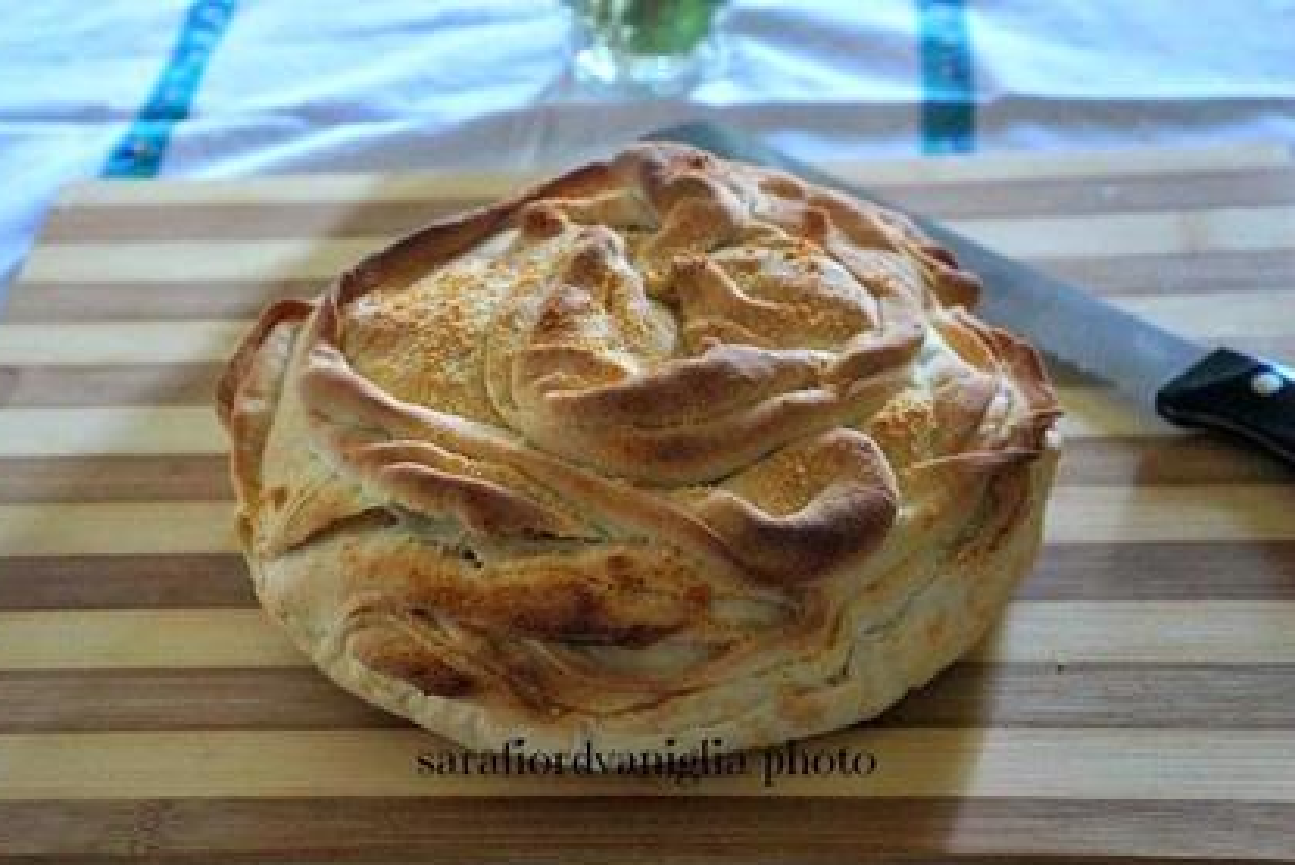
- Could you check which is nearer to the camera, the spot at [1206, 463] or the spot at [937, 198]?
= spot at [1206, 463]
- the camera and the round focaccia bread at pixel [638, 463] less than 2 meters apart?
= Yes
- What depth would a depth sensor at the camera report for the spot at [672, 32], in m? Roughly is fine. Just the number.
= 0.92
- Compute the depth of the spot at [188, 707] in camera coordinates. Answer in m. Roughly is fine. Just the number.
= 0.66
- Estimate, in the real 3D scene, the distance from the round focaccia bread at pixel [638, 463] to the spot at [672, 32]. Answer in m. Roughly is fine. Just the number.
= 0.35
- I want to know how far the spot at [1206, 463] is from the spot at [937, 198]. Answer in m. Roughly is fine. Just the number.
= 0.16
